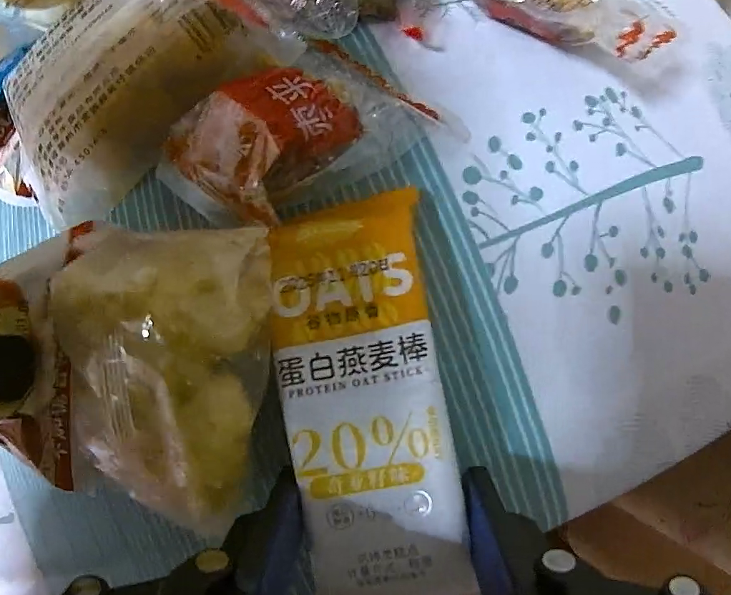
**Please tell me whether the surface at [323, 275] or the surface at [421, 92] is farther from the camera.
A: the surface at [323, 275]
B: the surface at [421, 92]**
B

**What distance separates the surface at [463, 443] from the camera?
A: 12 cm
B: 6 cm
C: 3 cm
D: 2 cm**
A

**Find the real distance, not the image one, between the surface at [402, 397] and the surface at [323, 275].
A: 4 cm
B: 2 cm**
A

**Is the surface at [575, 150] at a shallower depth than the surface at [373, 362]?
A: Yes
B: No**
B

